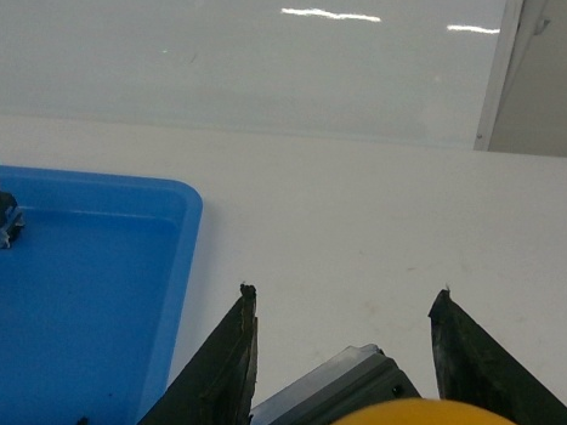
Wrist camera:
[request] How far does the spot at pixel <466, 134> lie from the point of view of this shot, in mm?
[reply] 616
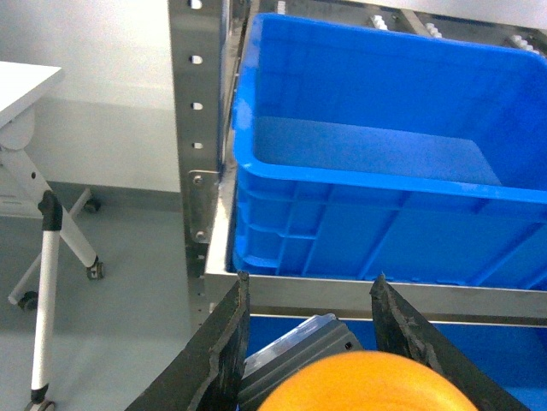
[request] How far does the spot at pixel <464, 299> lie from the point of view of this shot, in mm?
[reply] 395
